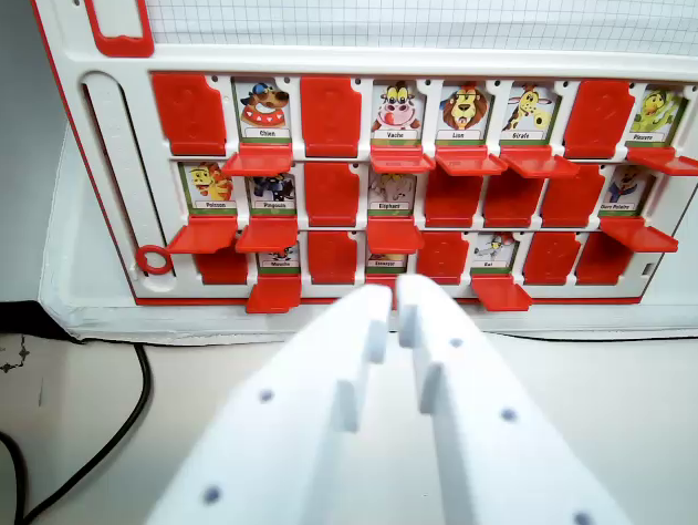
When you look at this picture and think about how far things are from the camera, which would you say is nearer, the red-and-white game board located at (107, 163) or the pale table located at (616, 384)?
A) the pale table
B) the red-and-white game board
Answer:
B) the red-and-white game board
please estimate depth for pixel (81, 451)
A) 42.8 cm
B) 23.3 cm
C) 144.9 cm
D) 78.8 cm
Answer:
B) 23.3 cm
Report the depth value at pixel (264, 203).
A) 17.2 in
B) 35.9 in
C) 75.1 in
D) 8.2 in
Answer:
D) 8.2 in
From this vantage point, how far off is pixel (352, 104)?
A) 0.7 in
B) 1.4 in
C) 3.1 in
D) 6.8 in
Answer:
D) 6.8 in
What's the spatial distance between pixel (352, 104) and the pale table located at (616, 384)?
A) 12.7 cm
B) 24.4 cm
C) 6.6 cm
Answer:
B) 24.4 cm
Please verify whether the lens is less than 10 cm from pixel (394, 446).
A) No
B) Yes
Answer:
A) No
